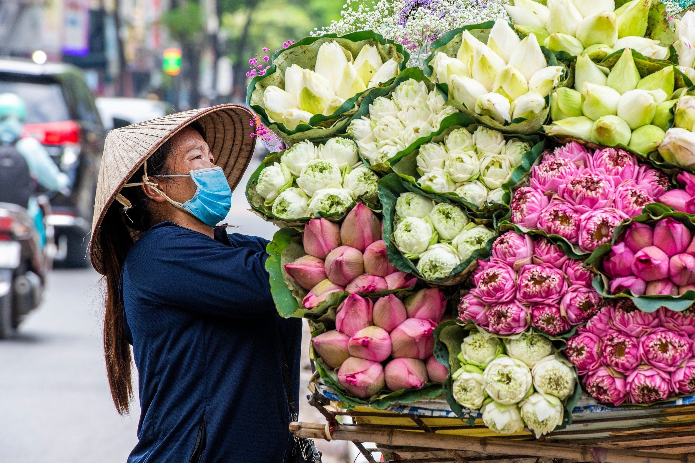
Determine whether the white lotus flower at (507,379) is narrower than 0.56 feet.
Options: Yes | No

Yes

how far between the pink lotus flower at (598,227) and the white lotus flower at (507,379)
Round it.

1 foot

I'd like the distance from the camera to the conical straw hat at (153,136).
Options: 16 feet | 9 feet

9 feet

